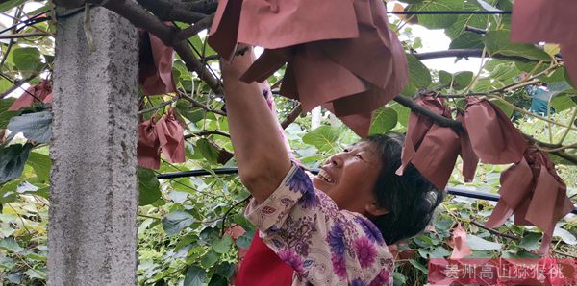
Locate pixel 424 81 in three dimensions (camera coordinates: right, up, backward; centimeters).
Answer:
(21, 10, -89)

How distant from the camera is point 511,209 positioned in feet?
2.79

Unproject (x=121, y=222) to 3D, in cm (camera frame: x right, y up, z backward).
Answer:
(-16, -7, -54)

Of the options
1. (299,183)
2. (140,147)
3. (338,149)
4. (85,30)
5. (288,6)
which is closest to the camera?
(288,6)

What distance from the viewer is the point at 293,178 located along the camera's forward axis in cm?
85

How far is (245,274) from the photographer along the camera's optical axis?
1085 millimetres

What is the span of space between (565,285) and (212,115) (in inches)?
55.7

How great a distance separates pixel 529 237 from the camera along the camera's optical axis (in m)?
1.62

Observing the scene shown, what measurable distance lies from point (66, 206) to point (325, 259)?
1.69ft

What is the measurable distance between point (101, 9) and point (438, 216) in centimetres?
150

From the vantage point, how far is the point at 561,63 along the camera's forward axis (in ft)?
2.70

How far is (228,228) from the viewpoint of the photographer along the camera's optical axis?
5.43 ft

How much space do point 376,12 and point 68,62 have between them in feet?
1.03

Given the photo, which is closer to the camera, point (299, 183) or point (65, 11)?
point (65, 11)

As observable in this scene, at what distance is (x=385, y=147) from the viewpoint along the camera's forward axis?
1.24 m

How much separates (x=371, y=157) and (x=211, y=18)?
78cm

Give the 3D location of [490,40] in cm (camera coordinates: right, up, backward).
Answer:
(29, 14, -81)

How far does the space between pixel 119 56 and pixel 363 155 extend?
2.50 ft

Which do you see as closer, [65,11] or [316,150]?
[65,11]

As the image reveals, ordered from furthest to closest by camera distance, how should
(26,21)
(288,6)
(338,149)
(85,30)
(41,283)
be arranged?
(41,283) > (338,149) > (26,21) > (85,30) > (288,6)

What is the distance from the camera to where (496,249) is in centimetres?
165

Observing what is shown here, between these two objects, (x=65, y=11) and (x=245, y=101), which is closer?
(x=65, y=11)

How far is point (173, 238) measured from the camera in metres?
3.32
